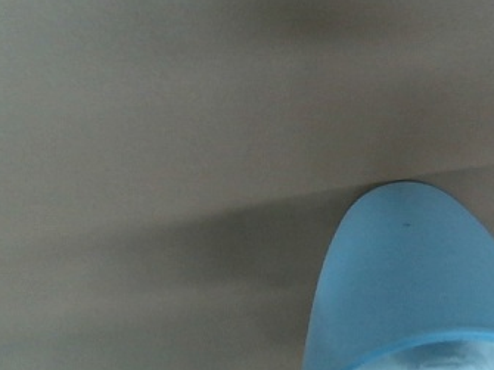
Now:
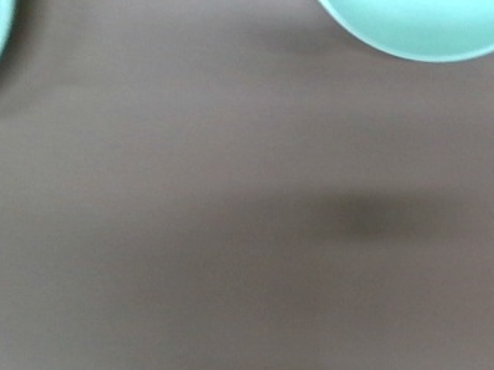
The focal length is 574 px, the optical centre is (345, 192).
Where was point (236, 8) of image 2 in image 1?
out of view
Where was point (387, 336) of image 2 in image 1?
out of view
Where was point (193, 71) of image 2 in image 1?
out of view
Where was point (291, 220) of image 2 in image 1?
out of view
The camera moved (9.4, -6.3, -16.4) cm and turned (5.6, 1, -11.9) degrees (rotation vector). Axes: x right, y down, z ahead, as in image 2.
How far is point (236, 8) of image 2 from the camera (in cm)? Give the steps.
In image 1: out of view, so can't triangulate
Estimated depth ≈ 31.5 cm
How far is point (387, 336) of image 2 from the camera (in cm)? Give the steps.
In image 1: out of view, so can't triangulate
Estimated depth ≈ 38.9 cm
